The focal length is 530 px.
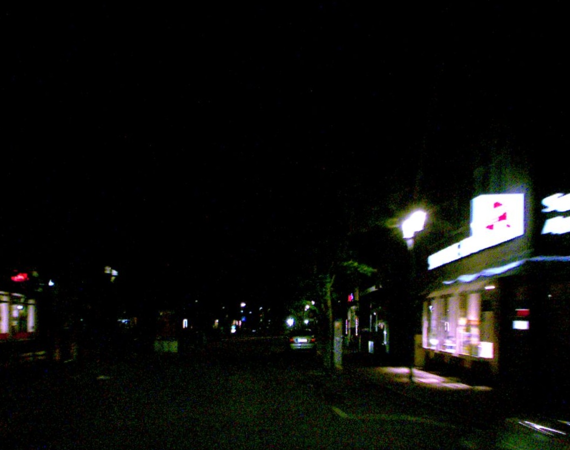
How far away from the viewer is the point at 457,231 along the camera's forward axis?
1774cm

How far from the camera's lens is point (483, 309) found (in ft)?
46.7

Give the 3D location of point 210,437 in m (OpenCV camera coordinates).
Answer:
(-1.02, 2.88, 6.96)

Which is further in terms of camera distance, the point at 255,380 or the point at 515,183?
the point at 255,380

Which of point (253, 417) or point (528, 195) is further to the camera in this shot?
point (528, 195)

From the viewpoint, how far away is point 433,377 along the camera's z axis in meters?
16.3

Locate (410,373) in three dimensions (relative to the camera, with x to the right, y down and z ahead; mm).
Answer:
(4012, 4783, 17617)

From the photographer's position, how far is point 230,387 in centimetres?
1274

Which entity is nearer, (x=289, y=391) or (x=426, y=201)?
(x=289, y=391)

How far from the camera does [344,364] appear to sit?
21.7 m

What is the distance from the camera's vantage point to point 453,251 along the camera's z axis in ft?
57.1

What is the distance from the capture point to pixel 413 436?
24.4 ft

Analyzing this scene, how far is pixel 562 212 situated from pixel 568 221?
0.22 m

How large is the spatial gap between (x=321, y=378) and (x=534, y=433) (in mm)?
12356

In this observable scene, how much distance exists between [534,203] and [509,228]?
26.8 inches

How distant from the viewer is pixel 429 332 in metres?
19.0

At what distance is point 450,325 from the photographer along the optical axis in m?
17.8

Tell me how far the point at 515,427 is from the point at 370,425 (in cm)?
462

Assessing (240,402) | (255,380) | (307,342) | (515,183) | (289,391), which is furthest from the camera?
(307,342)

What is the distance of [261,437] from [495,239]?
31.1ft

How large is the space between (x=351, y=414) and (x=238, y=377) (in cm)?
700

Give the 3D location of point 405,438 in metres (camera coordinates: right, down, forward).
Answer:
(1.66, 2.92, 7.35)

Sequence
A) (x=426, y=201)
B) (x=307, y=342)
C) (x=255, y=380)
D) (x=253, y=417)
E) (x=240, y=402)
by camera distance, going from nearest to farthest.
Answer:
1. (x=253, y=417)
2. (x=240, y=402)
3. (x=255, y=380)
4. (x=426, y=201)
5. (x=307, y=342)
